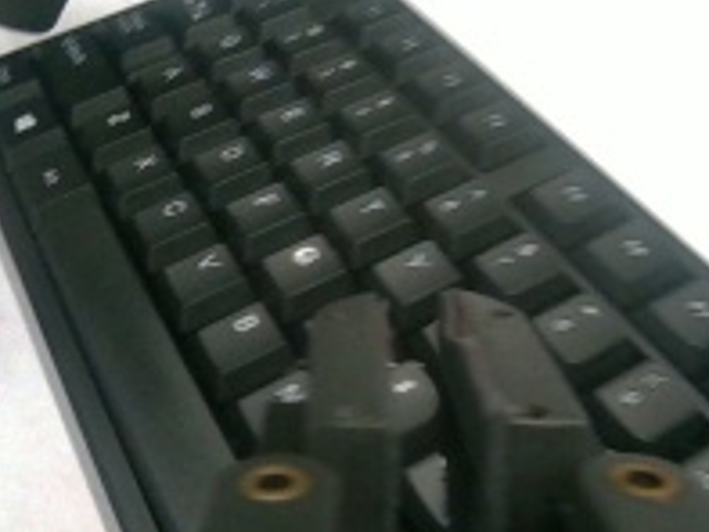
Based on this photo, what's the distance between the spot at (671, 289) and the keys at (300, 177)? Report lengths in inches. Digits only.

3.3

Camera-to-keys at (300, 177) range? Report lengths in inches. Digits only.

7.1

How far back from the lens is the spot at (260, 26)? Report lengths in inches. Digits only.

8.7

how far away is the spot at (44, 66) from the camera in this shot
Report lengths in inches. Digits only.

8.5

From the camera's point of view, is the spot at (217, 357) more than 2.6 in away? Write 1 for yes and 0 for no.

1

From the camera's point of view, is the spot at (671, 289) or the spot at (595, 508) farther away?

spot at (671, 289)

